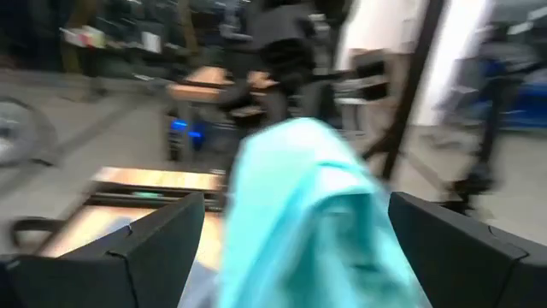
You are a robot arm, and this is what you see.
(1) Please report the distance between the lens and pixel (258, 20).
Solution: Approximately 11.0 in.
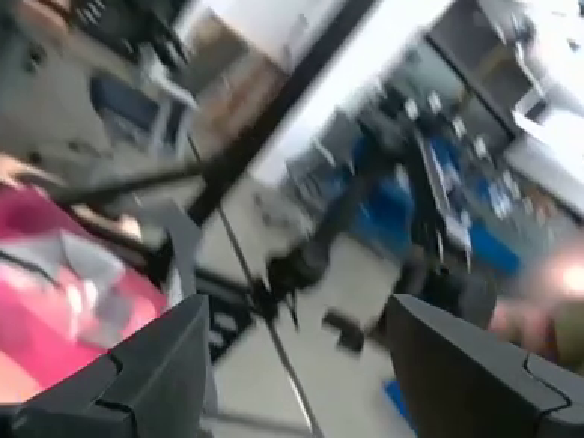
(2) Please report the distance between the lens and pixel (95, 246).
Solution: Approximately 24.0 in.
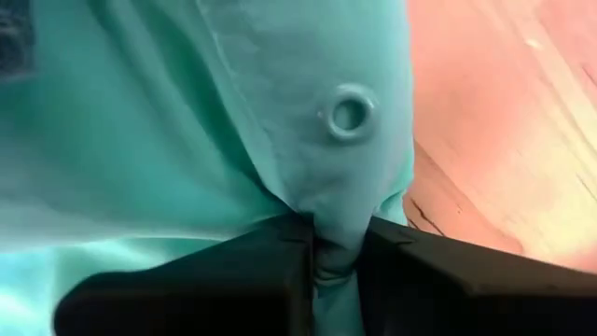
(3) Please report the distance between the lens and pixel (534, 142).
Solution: Approximately 3.7 in.
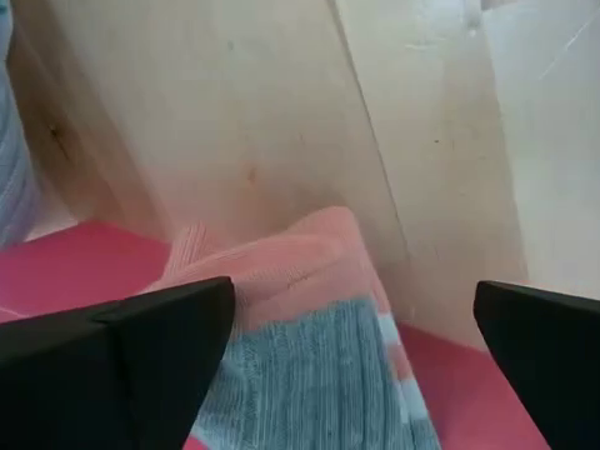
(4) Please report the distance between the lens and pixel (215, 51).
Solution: Approximately 5.7 in.
